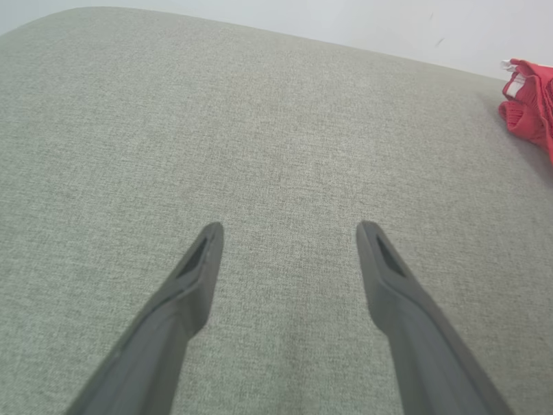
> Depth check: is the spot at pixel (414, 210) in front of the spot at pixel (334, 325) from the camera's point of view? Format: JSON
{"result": false}
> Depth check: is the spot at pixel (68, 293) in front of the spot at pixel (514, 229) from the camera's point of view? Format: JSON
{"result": true}
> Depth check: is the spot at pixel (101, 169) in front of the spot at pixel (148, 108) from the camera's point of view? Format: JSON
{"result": true}
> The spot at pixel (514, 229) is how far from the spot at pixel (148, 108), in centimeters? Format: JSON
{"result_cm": 26.6}
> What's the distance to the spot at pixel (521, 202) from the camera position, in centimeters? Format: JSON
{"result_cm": 22.9}
